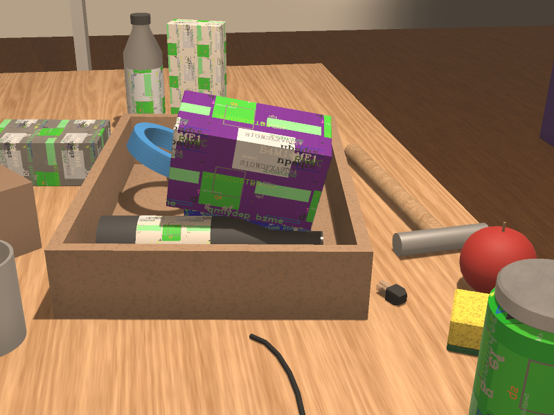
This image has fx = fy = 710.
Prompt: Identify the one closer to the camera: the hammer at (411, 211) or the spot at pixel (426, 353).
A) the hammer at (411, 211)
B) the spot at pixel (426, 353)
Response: B)

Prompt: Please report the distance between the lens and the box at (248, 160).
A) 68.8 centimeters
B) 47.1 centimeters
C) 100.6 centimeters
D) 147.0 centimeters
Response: A)

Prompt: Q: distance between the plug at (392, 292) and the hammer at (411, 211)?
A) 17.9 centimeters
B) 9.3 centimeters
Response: A)

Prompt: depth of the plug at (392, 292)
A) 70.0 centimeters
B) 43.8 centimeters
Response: A)

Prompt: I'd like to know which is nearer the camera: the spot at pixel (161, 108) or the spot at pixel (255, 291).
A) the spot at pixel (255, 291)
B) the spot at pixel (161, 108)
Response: A)

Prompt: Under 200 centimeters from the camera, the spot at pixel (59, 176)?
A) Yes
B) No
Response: A)

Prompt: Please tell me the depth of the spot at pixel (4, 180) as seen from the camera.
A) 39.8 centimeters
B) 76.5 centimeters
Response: B)

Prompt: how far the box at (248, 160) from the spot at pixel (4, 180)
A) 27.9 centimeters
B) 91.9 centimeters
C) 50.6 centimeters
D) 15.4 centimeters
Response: A)

